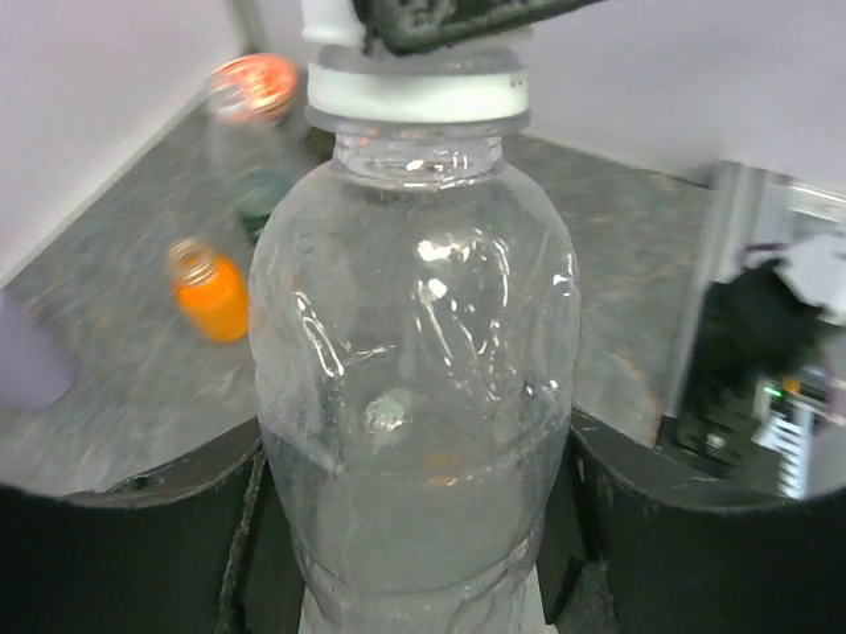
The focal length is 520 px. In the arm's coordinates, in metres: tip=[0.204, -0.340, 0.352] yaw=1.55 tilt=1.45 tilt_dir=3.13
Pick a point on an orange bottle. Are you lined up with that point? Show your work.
Orange bottle: pixel (209, 289)
Where the gripper would land, going straight down: (425, 383)
Gap right in the picture ≈ -0.207 m
Gap up in the picture ≈ 0.212 m
Picture right, in the arm's axes = (cos(yaw), sin(yaw)) = (cos(1.55), sin(1.55)) = (0.021, 1.000)
Picture up, in the arm's axes = (-sin(yaw), cos(yaw)) = (-1.000, 0.021)
Move = gap right × picture right + gap up × picture up = -0.207 × (0.021, 1.000) + 0.212 × (-1.000, 0.021) = (-0.216, -0.203) m
Goal = tip + move = (0.204, -0.340) + (-0.216, -0.203) = (-0.012, -0.543) m
Distance to move = √((-0.216)² + (-0.203)²) = 0.296 m
Lined up (within 0.02 m)? 0.296 ≥ 0.02, so no
